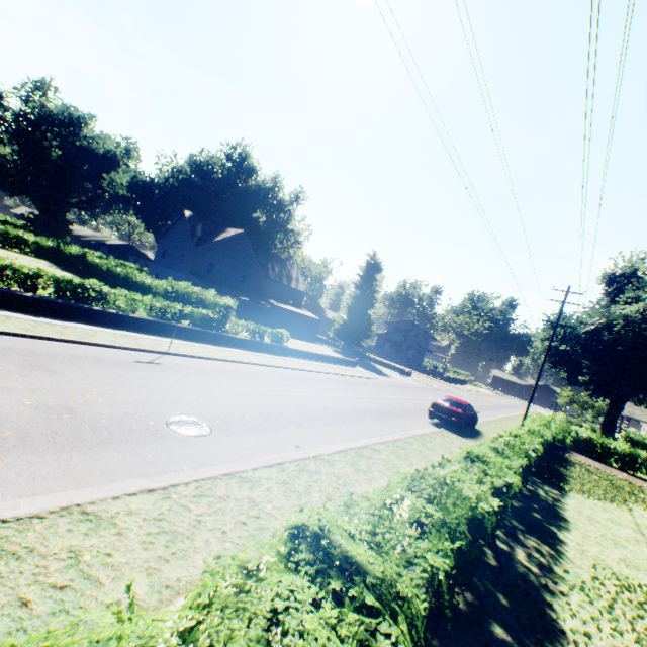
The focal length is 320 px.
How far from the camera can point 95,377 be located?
9.11 metres

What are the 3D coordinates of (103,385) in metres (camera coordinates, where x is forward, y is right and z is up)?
(8.76, -5.95, -1.68)

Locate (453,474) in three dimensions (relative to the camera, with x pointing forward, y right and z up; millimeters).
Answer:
(5793, 2326, -2706)

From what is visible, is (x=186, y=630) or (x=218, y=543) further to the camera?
(x=218, y=543)

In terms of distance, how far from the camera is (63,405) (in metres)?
7.04

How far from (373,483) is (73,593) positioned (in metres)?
6.23

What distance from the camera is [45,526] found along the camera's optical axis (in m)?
3.96

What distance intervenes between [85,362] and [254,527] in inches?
322

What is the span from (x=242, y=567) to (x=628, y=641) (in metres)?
7.60

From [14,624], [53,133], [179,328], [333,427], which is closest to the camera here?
[14,624]

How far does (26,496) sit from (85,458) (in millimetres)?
1174

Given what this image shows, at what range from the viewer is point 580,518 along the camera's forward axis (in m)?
11.0

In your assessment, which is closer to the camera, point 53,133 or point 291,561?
point 291,561

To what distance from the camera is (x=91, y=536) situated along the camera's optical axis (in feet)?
13.2

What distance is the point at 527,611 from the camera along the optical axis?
5.48 m

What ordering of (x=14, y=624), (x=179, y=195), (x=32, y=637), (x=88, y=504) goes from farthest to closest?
(x=179, y=195), (x=88, y=504), (x=14, y=624), (x=32, y=637)

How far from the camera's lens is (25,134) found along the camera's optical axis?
55531 mm

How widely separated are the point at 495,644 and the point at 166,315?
18.2 m

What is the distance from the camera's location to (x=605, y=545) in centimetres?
934

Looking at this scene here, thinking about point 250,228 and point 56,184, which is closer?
point 250,228

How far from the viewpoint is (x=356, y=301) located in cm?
4781

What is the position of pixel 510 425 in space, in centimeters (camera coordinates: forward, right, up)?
(2814, 1622, -884)

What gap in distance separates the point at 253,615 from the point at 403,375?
41.9 m
